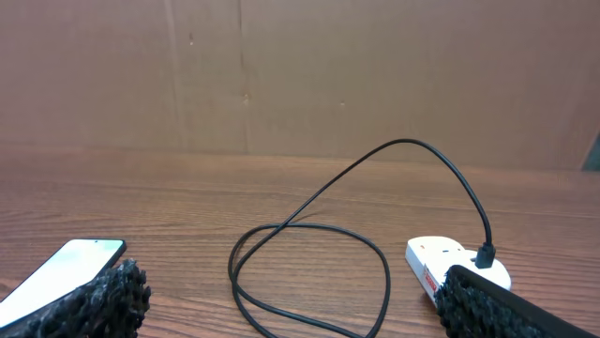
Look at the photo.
Centering the tool tip on the phone calls for a sideways translation of 9.7 inches left.
Projected onto the approach axis, the distance from the fingertips to the phone comes to 8.0 inches.
Looking down the gripper's axis, the fingertips are behind the white adapter by 7.7 inches.
I need to move sideways to line up with the white adapter, and the move is 5.5 inches right.
